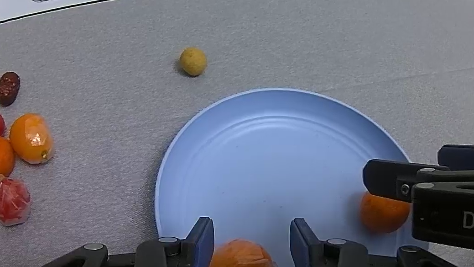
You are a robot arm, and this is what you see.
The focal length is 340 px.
If the yellow-green round fruit at (192, 61) were exchanged with the bare orange at (382, 215), would the yellow-green round fruit at (192, 61) have to travel rightward in the camera's view?
[A] no
[B] yes
[B] yes
With the origin at the yellow-green round fruit at (192, 61) and x increasing to the left in the image, is the bare orange at (382, 215)'s x coordinate negative or positive?
[A] positive
[B] negative
[B] negative
If this photo were cut into a left photo and a right photo, which one, right or left, would the dark red date mostly fit into?
[A] left
[B] right
[A] left
